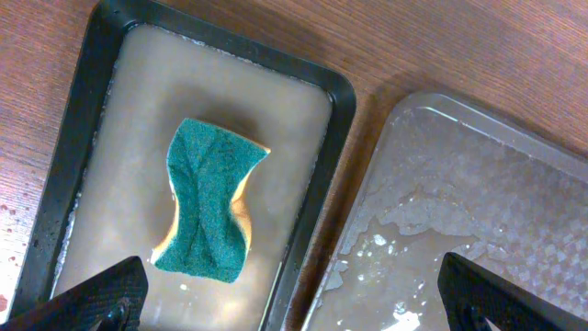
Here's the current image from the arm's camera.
[request] Looking at the image, how far left or right of the fingertips is the tray seen at x=119, y=14? (Unit: centimeters) No need to be exact. Spell it out.
[reply] twelve centimetres to the left
[request] How far would my fingertips travel in a straight line to get to the sponge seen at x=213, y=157? (Unit: centimeters) No need to be exact. Spell it out.
[reply] fourteen centimetres
[request] Using the camera on the wrist, should the hand be nudged up or down to point right at the tray seen at x=119, y=14?
[reply] up
[request] How far forward is the tray seen at x=119, y=14, measured from the fingertips along where the gripper points? (Unit: centimeters) No need to be exact. Spell it out.
[reply] sixteen centimetres
